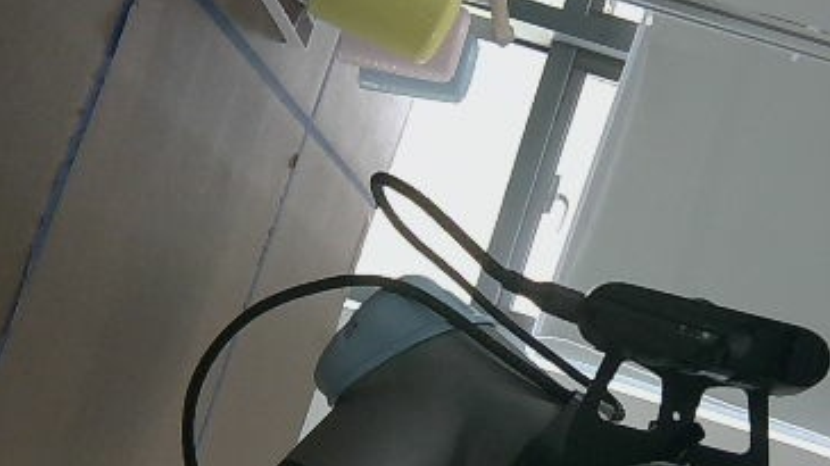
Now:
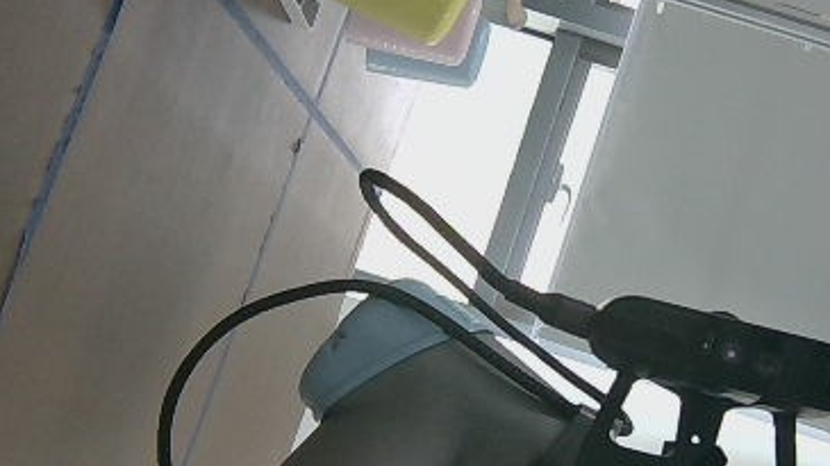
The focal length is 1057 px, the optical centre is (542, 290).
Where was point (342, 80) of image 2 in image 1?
[336, 98]
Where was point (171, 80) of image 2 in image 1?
[170, 101]
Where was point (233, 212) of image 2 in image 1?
[231, 226]
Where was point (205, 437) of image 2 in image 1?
[207, 446]
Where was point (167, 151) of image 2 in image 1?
[167, 169]
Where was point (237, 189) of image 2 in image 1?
[235, 204]
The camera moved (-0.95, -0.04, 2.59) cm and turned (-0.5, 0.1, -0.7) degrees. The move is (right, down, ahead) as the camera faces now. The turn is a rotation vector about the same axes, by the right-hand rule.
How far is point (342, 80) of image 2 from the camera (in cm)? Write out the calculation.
In image 1: (336, 98)
Lens distortion: small
Without the rotation = (336, 98) rotated by (0.5, -0.1, 0.7) degrees = (336, 86)
Disparity in x = 336 - 342 = -6 px, too small to triangulate
Depth by eye ≈ 105.4 cm
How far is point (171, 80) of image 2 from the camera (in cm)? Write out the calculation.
In image 1: (170, 101)
Lens distortion: small
Without the rotation = (170, 101) rotated by (0.5, -0.1, 0.7) degrees = (170, 87)
Disparity in y = 87 - 80 = 7 px, too small to triangulate
Depth by eye ≈ 67.9 cm
